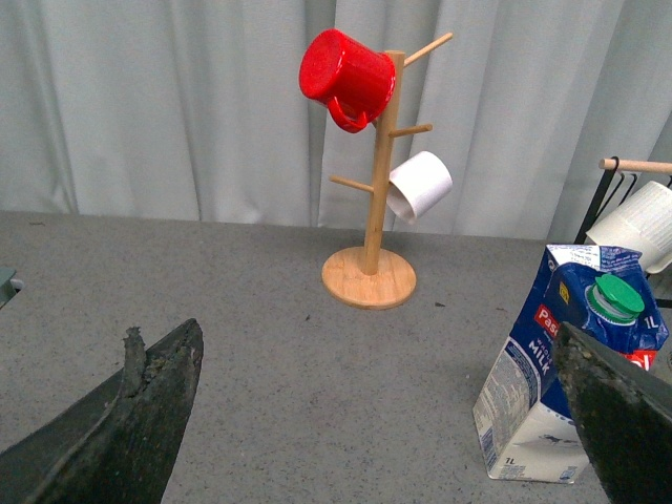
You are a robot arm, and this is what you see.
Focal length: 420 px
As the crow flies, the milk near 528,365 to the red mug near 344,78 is 29 cm.
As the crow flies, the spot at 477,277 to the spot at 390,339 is 19 cm.
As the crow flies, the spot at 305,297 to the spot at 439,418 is 22 cm.
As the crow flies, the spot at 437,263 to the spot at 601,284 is 37 cm.
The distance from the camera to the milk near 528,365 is 33 cm.
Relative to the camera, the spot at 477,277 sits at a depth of 60 cm.
